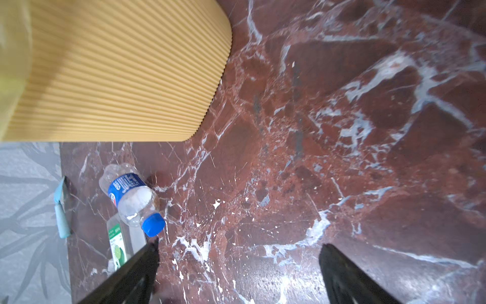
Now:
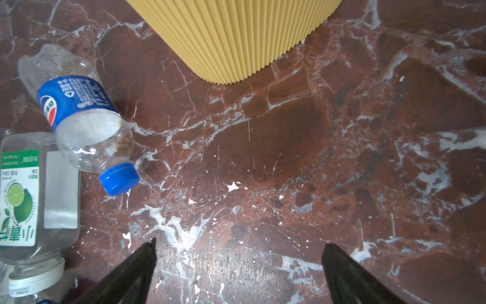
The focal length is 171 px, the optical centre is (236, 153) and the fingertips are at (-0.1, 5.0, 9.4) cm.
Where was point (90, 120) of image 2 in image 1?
[129, 197]
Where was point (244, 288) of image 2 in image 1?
[247, 279]
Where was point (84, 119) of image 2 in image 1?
[126, 198]
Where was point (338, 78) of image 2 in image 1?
[250, 93]
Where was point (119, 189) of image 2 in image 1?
[153, 230]
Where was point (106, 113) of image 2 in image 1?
[136, 189]
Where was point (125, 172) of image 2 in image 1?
[153, 219]
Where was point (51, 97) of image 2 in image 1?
[112, 193]
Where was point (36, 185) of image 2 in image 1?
[122, 243]
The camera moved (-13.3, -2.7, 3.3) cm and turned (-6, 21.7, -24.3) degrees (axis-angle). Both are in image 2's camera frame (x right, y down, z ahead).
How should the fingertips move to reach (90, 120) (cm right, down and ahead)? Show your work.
Same point in image 1: (129, 197)
Lens distortion: small
Corrected for the turn = (129, 197) rotated by (6, -21.7, 24.3) degrees = (-4, 108)
Shift in x = -4 - 90 = -94 px
Pixels from centre = -4 - 236 = -240 px
Depth = (focal length * move right - pixels from centre * move ahead) / shift = (171 * (-13.3) - (-240) * 3.3) / (-94) = (-2274.3 - (-792)) / (-94) = -1482.3 / (-94) = 15.8 cm
Right of the camera ~ -13.5 cm
Down from the camera ~ -2.8 cm
Offset = (right, down, depth) - fingertips = (-13.5, -2.8, 15.8) - (-0.1, 5.0, 9.4) = (-13.4, -7.8, 6.4) cm
Between the fingers? no
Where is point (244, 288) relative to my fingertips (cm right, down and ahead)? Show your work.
Same point in image 1: (247, 279)
Lens distortion: small
Corrected for the turn = (247, 279) rotated by (6, -21.7, 24.3) degrees = (131, 244)
Shift in x = 131 - 244 = -113 px
Pixels from centre = 131 - 236 = -105 px
Depth = (focal length * move right - pixels from centre * move ahead) / shift = (171 * (-13.3) - (-105) * 3.3) / (-113) = (-2274.3 - (-346.5)) / (-113) = -1927.8 / (-113) = 17.1 cm
Right of the camera ~ 0.8 cm
Down from the camera ~ 12.6 cm
Offset = (right, down, depth) - fingertips = (0.8, 12.6, 17.1) - (-0.1, 5.0, 9.4) = (0.9, 7.6, 7.7) cm
Between the fingers? no
